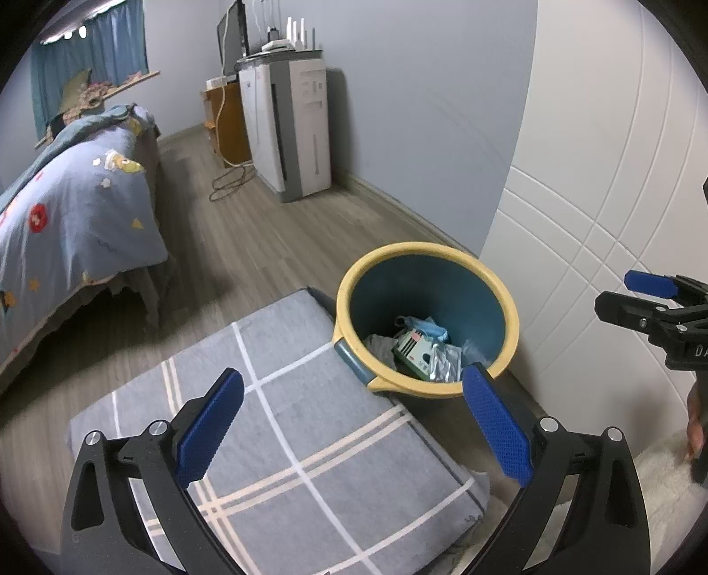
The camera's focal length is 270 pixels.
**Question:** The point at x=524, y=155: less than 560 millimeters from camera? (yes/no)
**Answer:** yes

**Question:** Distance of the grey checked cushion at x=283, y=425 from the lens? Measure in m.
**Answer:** about 0.283 meters

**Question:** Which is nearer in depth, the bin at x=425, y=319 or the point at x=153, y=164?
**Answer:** the bin at x=425, y=319

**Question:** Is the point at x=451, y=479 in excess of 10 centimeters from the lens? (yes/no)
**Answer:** yes

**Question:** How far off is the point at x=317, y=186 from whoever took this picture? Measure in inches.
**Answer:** about 42.2 inches

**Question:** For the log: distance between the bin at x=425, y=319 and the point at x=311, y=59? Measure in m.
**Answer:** about 0.910 meters

